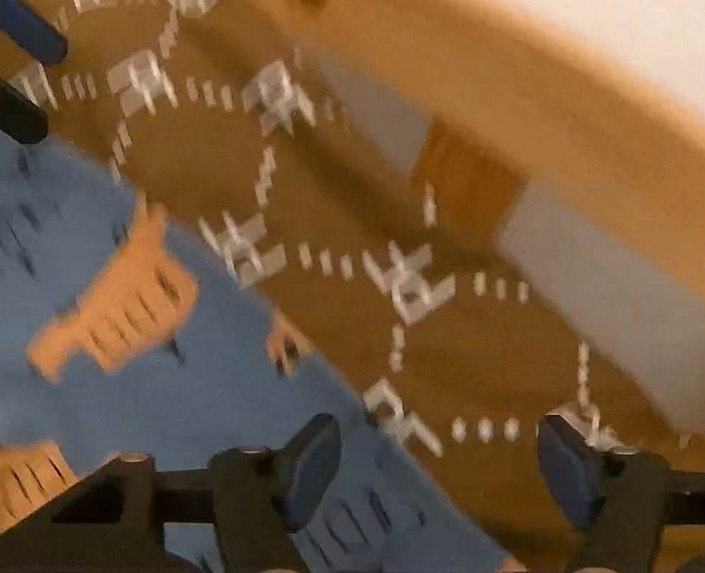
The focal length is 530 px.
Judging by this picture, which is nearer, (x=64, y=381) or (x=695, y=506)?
(x=695, y=506)

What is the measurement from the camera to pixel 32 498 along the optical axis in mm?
150

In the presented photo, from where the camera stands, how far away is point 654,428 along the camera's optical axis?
0.515 feet

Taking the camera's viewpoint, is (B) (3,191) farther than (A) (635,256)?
Yes

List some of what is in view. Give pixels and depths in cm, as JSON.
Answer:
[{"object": "pants", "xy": [0, 247], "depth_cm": 20.7}]

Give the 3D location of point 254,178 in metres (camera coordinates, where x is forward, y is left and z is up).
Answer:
(0.221, 0.041, 0.045)

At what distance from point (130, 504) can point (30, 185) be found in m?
0.20

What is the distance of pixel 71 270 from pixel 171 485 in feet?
0.50

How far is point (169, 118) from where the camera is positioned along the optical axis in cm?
22.5

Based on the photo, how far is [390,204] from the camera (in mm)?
217

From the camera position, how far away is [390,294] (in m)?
0.20

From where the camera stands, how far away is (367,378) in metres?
0.18

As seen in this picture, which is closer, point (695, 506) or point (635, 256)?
point (695, 506)

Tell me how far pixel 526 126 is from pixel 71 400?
19.8cm

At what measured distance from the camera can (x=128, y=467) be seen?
87 mm

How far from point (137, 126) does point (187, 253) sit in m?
0.07

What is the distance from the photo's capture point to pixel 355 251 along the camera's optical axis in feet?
0.69

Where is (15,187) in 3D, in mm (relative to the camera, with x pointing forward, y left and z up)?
(220, 164, 47)
